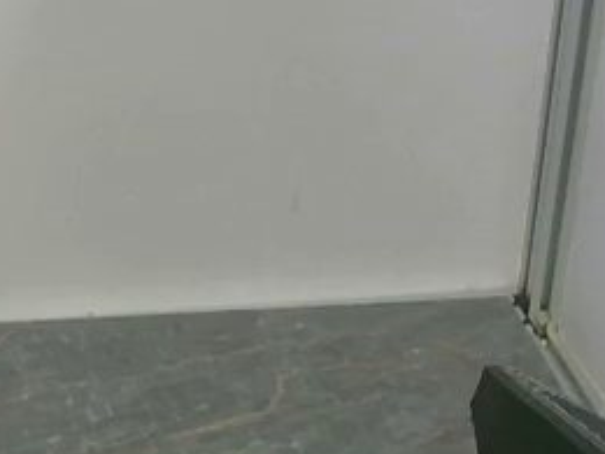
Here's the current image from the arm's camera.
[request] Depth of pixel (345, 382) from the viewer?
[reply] 68.8 centimetres
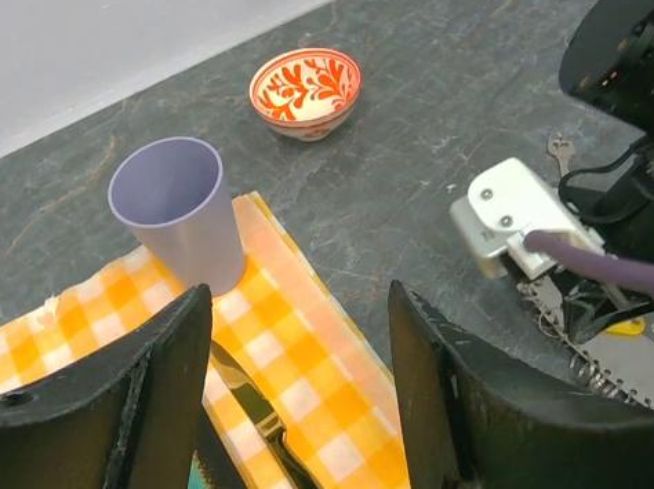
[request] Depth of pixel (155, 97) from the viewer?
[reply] 65.1 centimetres
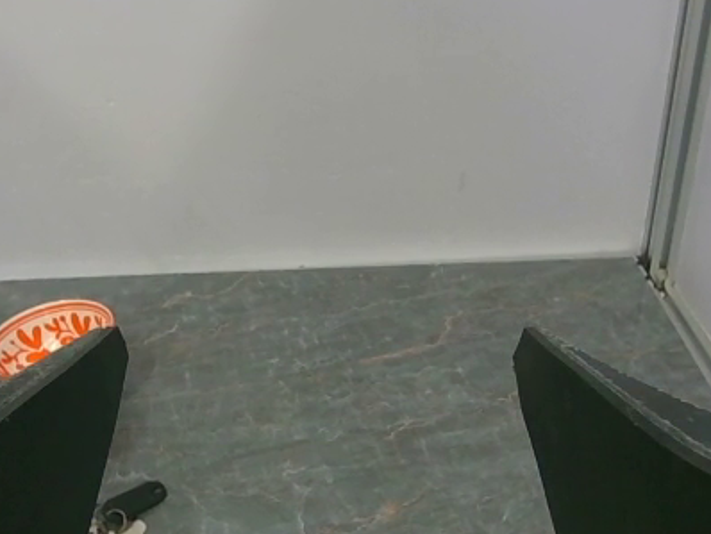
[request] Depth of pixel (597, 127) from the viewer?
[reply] 72.9 centimetres
